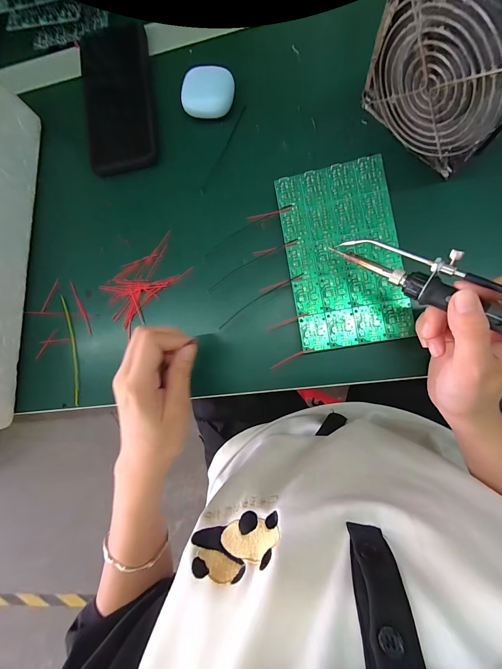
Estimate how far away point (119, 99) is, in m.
0.318
